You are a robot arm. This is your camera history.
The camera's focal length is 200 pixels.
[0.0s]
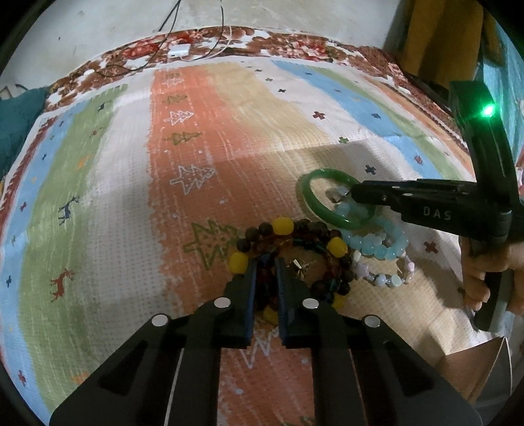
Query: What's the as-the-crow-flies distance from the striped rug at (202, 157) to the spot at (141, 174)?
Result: 6.5 cm
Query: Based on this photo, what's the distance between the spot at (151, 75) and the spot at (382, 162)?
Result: approx 50.4 cm
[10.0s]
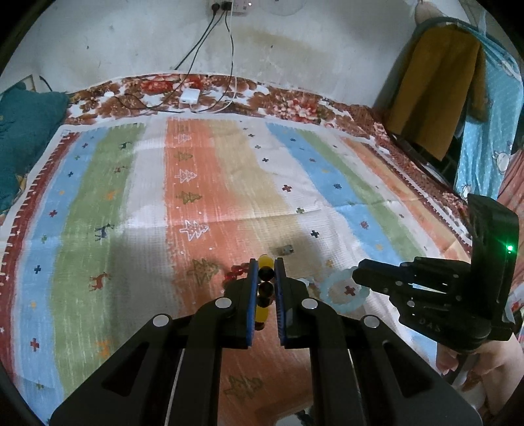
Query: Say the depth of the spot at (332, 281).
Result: 27.8 cm.
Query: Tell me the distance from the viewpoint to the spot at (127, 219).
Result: That's 25.1 cm.
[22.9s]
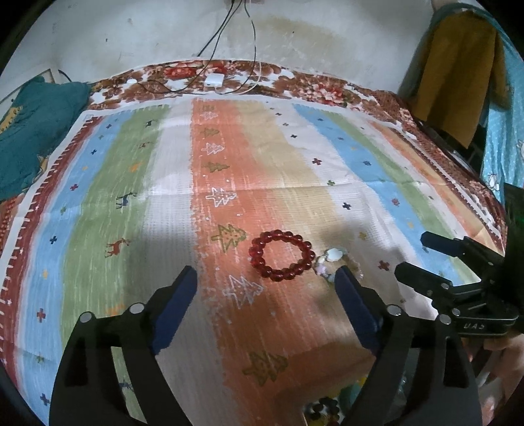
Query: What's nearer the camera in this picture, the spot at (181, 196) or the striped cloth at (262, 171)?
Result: The nearer one is the spot at (181, 196).
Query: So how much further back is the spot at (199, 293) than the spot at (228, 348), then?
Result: 3.2 cm behind.
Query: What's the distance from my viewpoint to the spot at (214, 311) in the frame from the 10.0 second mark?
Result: The spot at (214, 311) in the frame from the 10.0 second mark sits about 7.2 cm away.
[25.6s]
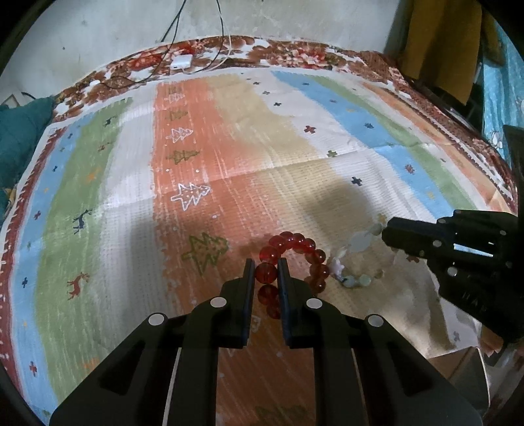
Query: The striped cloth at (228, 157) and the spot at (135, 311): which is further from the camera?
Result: That would be the striped cloth at (228, 157).
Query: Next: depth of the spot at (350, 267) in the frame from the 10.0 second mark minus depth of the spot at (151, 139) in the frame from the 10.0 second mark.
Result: Around -10.4 cm, I think.
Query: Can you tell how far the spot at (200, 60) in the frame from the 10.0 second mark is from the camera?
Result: 65.7 cm from the camera.
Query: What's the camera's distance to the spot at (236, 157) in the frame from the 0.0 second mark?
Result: The depth is 19.2 cm.
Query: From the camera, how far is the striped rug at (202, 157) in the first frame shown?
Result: 18.7 cm.
